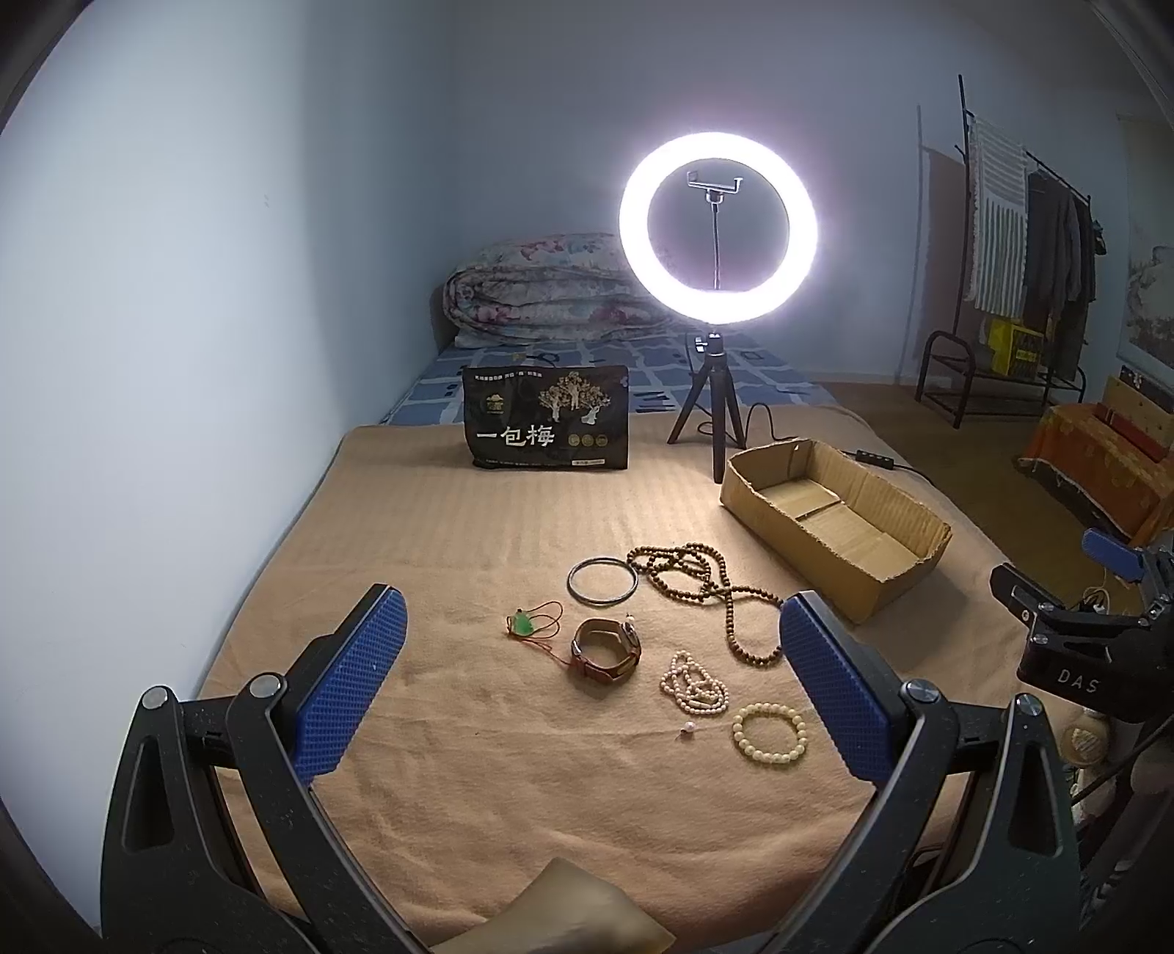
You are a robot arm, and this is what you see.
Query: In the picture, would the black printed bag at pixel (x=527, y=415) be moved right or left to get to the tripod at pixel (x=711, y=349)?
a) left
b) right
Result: b)
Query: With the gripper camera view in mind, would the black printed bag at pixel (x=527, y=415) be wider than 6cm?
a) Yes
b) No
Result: a)
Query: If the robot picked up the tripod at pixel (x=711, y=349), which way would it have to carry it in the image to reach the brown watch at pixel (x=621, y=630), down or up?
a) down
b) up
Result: a)
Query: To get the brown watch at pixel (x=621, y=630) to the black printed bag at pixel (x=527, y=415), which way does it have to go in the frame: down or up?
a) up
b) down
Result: a)
